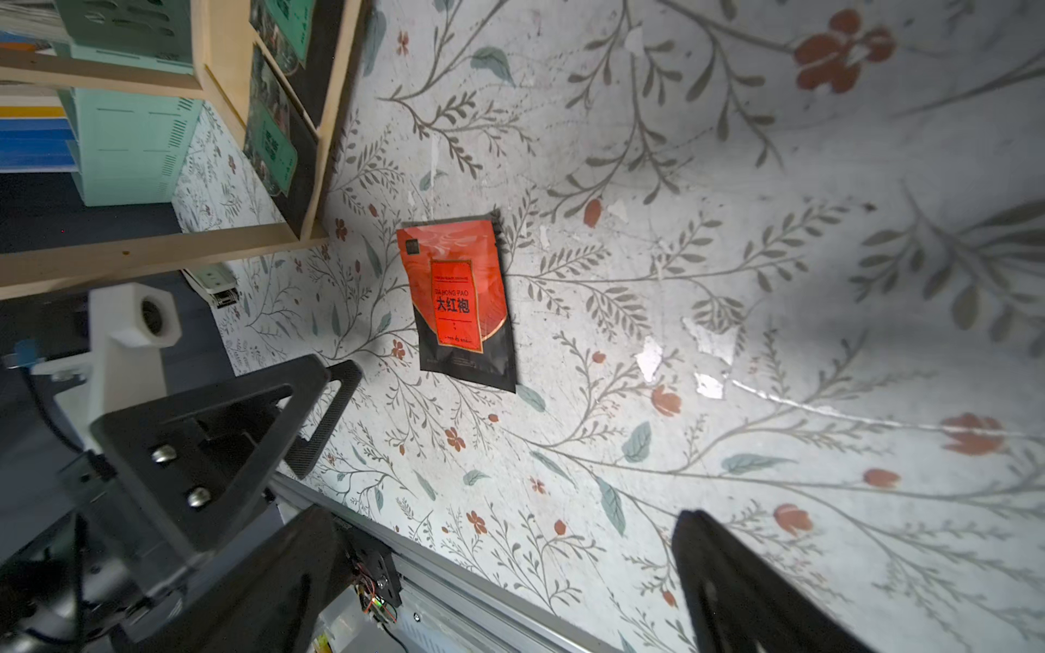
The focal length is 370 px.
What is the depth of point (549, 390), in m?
0.195
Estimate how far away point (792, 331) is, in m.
0.123
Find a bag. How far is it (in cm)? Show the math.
Position in the image: (452, 262)
Opposite edges: (443, 221), (472, 381)
Apparent span = sqrt((472 - 443)**2 + (381 - 221)**2) = 163 px
Actual span ~ 9.1 cm
Distance from the camera = focal length * actual span / apparent span = 370 * 9.1 / 163 = 20.7 cm
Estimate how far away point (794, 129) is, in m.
0.109
